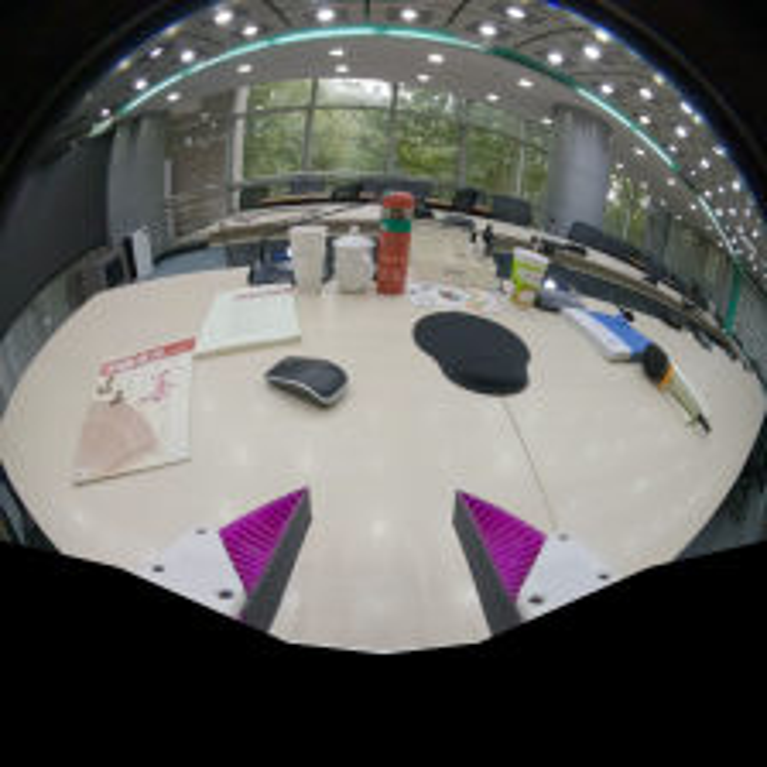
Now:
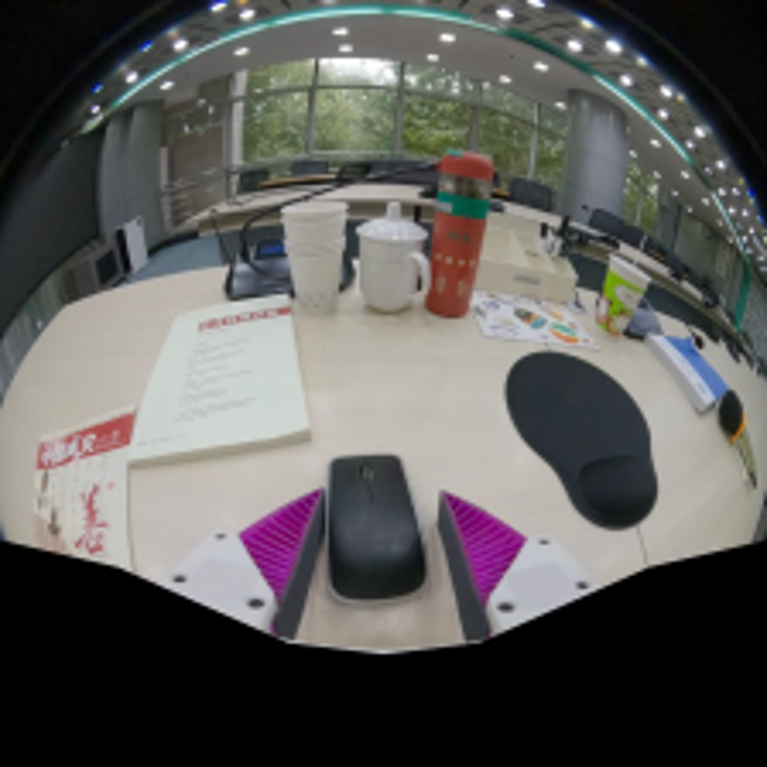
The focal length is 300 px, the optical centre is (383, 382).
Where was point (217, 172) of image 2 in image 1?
[219, 187]
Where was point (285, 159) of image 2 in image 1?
[284, 177]
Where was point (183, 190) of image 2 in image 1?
[185, 203]
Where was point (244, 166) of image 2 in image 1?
[244, 182]
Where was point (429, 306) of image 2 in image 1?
[379, 288]
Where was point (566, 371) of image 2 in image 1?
[463, 321]
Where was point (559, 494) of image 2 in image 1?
[436, 370]
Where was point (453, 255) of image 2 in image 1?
[390, 255]
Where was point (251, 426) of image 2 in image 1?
[271, 335]
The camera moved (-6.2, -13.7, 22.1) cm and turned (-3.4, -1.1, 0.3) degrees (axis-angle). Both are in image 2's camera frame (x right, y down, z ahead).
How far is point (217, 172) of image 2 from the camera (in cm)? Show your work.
Same point in image 1: (219, 187)
Lens distortion: too large to triangulate
Depth ≈ 334.0 cm
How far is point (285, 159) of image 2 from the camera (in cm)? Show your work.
Same point in image 1: (284, 177)
Lens distortion: too large to triangulate
Depth ≈ 366.6 cm
